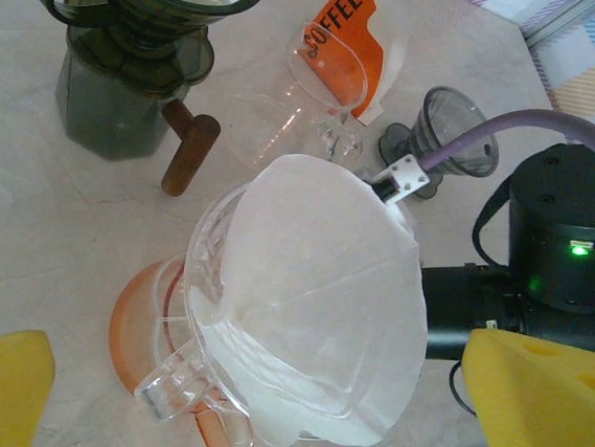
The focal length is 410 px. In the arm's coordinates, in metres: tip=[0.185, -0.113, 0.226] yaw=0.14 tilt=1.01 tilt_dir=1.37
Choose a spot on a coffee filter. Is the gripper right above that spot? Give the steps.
Coffee filter: at (323, 270)
Going straight down, the gripper lands at: (102, 386)
Offset right in the image ~ 0.047 m
Offset up in the image ~ 0.035 m
Image right, in the arm's axes = (cos(yaw), sin(yaw)) = (cos(0.14), sin(0.14)) = (0.990, 0.140)
Image up, in the arm's axes = (-sin(yaw), cos(yaw)) = (-0.140, 0.990)
Move = offset right * image right + offset up * image up = 0.047 * (0.990, 0.140) + 0.035 * (-0.140, 0.990) = (0.042, 0.041) m
New position = tip + move = (0.185, -0.113) + (0.042, 0.041) = (0.227, -0.072) m
Distance to move = sqrt(0.042**2 + 0.041**2) = 0.059 m
Lined up (within 0.02 m)? 0.059 >= 0.02, so no
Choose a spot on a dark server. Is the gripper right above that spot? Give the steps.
Dark server: at (105, 102)
Going straight down, the gripper lands at: (102, 386)
Offset right in the image ~ -0.036 m
Offset up in the image ~ 0.163 m
Image right, in the arm's axes = (cos(yaw), sin(yaw)) = (cos(0.14), sin(0.14)) = (0.990, 0.140)
Image up, in the arm's axes = (-sin(yaw), cos(yaw)) = (-0.140, 0.990)
Move = offset right * image right + offset up * image up = -0.036 * (0.990, 0.140) + 0.163 * (-0.140, 0.990) = (-0.058, 0.156) m
New position = tip + move = (0.185, -0.113) + (-0.058, 0.156) = (0.127, 0.043) m
Distance to move = sqrt((-0.058)**2 + 0.156**2) = 0.166 m
Lined up (within 0.02 m)? 0.166 >= 0.02, so no
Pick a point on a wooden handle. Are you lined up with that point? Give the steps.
Wooden handle: at (188, 154)
Going straight down, the gripper lands at: (102, 386)
Offset right in the image ~ 0.023 m
Offset up in the image ~ 0.140 m
Image right, in the arm's axes = (cos(yaw), sin(yaw)) = (cos(0.14), sin(0.14)) = (0.990, 0.140)
Image up, in the arm's axes = (-sin(yaw), cos(yaw)) = (-0.140, 0.990)
Move = offset right * image right + offset up * image up = 0.023 * (0.990, 0.140) + 0.140 * (-0.140, 0.990) = (0.003, 0.142) m
New position = tip + move = (0.185, -0.113) + (0.003, 0.142) = (0.188, 0.029) m
Distance to move = sqrt(0.003**2 + 0.142**2) = 0.142 m
Lined up (within 0.02 m)? 0.142 >= 0.02, so no
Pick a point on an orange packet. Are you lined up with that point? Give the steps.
Orange packet: at (344, 18)
Going straight down, the gripper lands at: (102, 386)
Offset right in the image ~ 0.173 m
Offset up in the image ~ 0.343 m
Image right, in the arm's axes = (cos(yaw), sin(yaw)) = (cos(0.14), sin(0.14)) = (0.990, 0.140)
Image up, in the arm's axes = (-sin(yaw), cos(yaw)) = (-0.140, 0.990)
Move = offset right * image right + offset up * image up = 0.173 * (0.990, 0.140) + 0.343 * (-0.140, 0.990) = (0.123, 0.364) m
New position = tip + move = (0.185, -0.113) + (0.123, 0.364) = (0.308, 0.251) m
Distance to move = sqrt(0.123**2 + 0.364**2) = 0.384 m
Lined up (within 0.02 m)? 0.384 >= 0.02, so no
